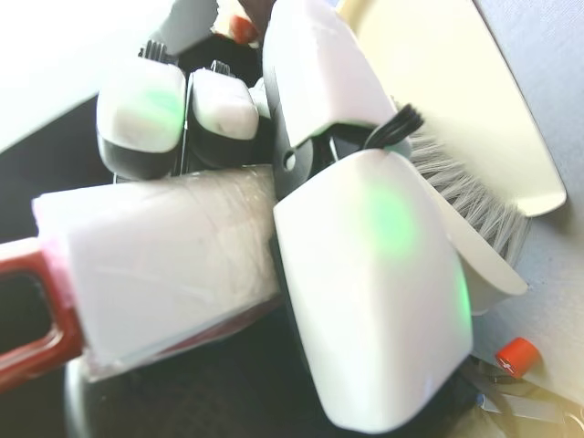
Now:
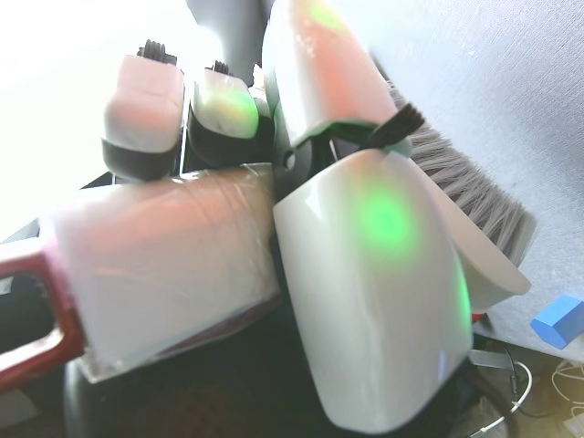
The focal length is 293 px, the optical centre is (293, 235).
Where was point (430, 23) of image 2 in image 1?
out of view
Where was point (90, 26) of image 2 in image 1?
out of view
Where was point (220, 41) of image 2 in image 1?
out of view
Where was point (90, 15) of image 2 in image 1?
out of view
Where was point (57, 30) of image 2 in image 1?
out of view
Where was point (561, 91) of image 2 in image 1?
out of view
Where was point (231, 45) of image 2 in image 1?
out of view
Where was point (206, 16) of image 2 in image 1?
out of view
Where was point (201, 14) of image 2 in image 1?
out of view
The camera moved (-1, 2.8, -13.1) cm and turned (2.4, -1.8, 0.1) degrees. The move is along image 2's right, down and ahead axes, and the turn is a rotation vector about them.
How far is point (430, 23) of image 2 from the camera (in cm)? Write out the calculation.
In image 1: out of view, so can't triangulate
Estimated depth ≈ 19.7 cm
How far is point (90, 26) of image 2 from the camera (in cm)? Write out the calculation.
In image 1: out of view, so can't triangulate
Estimated depth ≈ 32.8 cm
